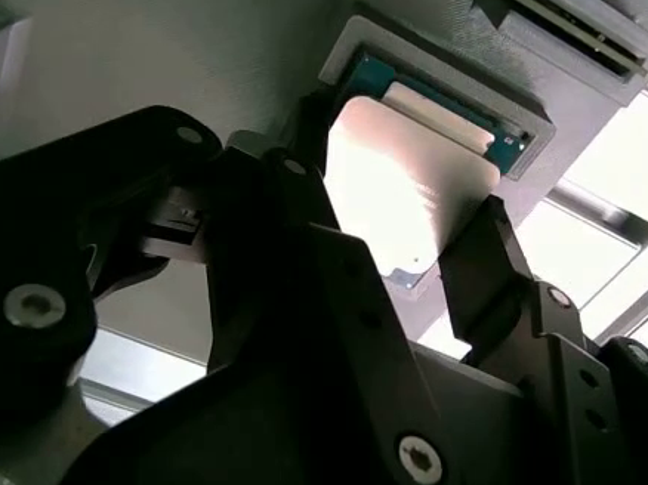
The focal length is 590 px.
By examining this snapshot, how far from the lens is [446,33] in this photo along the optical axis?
0.454ft

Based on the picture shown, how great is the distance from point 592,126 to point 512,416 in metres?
0.093

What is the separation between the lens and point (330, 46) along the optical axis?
0.466 ft

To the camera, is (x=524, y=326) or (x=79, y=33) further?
(x=79, y=33)

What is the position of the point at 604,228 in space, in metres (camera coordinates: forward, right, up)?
(0.178, 0.087, 0.004)

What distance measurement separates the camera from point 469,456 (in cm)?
7.9

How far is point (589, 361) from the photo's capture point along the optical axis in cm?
10.1

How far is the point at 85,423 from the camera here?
69 mm

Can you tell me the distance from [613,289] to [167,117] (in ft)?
0.505

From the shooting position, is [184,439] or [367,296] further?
[367,296]

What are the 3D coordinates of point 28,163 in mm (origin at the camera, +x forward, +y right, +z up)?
(91, -45, 12)

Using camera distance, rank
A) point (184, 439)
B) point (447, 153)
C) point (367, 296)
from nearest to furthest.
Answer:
point (184, 439) < point (367, 296) < point (447, 153)

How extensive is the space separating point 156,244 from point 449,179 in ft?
0.241

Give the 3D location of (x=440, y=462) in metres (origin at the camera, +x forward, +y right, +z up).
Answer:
(0.067, 0.013, -0.025)

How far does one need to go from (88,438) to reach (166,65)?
105 millimetres

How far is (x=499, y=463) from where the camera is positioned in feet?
0.262

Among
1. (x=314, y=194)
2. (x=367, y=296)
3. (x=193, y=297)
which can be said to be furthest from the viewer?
(x=193, y=297)

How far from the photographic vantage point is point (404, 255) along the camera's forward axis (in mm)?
159

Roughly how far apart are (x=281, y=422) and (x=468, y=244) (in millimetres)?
92

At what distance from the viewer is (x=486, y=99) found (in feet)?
0.446

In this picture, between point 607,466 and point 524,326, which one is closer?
point 607,466

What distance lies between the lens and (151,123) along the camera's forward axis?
0.112 metres
